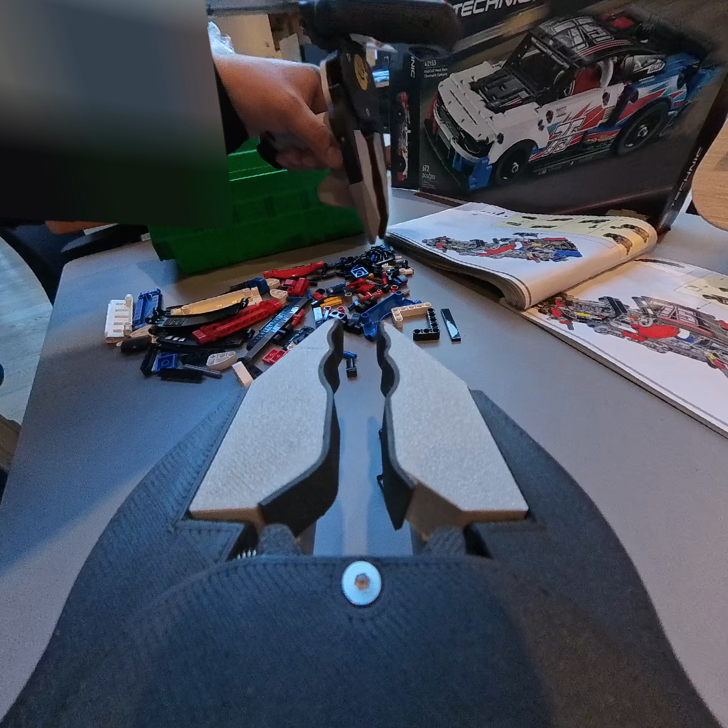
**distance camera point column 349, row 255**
It's 0.436 m away.

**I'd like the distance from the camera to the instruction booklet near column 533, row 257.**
It's 0.332 m away.

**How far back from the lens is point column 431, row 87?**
It's about 0.510 m away.

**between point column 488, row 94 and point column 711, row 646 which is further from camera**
Point column 488, row 94 is more distant.

